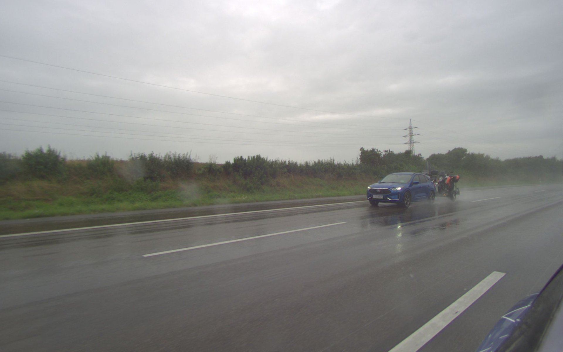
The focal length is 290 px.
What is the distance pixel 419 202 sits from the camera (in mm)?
14130

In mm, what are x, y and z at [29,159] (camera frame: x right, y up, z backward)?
(-12068, 613, -14151)

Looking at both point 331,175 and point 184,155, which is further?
point 331,175

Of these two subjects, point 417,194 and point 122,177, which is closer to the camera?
point 417,194

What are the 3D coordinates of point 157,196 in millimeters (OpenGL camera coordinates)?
(-6311, -1228, -15313)

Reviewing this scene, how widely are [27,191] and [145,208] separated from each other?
5495 millimetres

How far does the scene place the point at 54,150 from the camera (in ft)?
49.4

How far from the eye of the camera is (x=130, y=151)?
1710cm

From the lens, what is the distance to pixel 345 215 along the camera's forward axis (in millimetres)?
10367

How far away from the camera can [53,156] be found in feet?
47.5

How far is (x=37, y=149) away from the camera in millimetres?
14631

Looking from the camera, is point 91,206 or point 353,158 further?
point 353,158

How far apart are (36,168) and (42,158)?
508 millimetres

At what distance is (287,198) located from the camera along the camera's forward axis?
58.7ft

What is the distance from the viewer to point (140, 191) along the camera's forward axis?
15.4 metres

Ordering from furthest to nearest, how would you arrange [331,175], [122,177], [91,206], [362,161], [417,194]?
1. [362,161]
2. [331,175]
3. [122,177]
4. [417,194]
5. [91,206]

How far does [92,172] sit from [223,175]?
802 centimetres

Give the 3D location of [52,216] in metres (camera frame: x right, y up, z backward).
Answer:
(-7.99, -1.51, -10.35)

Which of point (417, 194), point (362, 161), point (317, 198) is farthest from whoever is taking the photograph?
point (362, 161)

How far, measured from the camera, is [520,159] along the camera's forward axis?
7477 centimetres

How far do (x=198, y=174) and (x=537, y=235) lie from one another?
17.5 meters

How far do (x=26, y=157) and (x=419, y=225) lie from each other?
682 inches

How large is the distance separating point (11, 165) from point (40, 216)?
5322 mm
